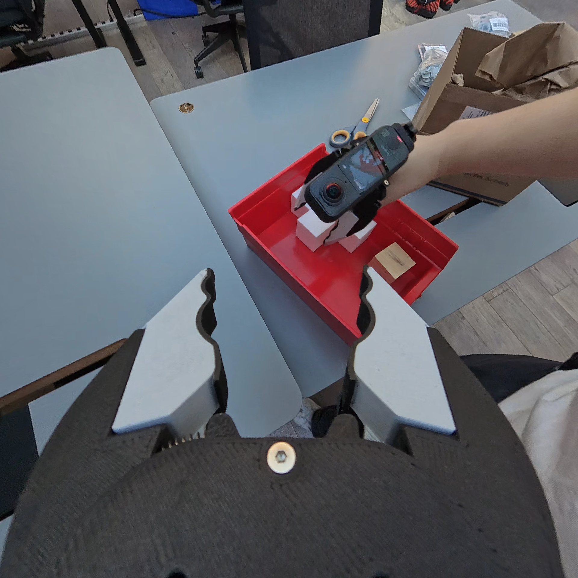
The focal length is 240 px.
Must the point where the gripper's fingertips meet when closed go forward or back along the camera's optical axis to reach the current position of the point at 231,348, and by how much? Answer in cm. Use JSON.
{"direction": "forward", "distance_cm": 14.3}

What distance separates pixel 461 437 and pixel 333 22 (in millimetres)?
1084

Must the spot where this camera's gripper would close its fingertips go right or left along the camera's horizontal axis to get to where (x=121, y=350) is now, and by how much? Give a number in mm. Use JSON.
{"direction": "left", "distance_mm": 55}

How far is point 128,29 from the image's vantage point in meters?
1.788

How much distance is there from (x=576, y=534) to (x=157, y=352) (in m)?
0.272

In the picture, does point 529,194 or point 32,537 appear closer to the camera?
point 32,537

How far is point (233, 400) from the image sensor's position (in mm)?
277

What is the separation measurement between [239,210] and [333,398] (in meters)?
0.792

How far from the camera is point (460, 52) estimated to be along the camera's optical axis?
445 millimetres

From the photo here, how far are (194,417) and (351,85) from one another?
817 millimetres

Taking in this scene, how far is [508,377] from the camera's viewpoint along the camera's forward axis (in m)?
0.299

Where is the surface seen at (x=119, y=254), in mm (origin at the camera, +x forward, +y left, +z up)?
(331, 231, 47)

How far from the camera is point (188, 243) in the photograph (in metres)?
0.341

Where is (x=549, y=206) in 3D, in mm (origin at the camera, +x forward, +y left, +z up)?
(518, -556, 176)

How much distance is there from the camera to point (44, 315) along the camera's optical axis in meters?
0.300

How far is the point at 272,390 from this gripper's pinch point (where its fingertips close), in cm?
18.6

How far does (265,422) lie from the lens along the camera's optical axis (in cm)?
27.0

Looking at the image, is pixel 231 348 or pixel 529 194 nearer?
pixel 231 348

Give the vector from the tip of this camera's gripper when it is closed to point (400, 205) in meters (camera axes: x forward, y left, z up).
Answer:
(0.231, -0.177, 0.117)

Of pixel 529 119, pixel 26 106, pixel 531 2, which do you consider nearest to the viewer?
pixel 529 119

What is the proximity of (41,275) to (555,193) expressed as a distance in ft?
3.118

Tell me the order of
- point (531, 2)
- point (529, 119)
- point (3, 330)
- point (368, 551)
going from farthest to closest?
point (531, 2)
point (3, 330)
point (529, 119)
point (368, 551)

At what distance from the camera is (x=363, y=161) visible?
0.786 ft

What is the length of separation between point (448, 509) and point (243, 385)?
0.263 m

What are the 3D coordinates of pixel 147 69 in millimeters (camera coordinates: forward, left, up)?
(1781, 1043, 1609)

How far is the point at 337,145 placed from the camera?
0.551 meters

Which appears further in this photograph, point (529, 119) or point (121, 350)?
point (529, 119)
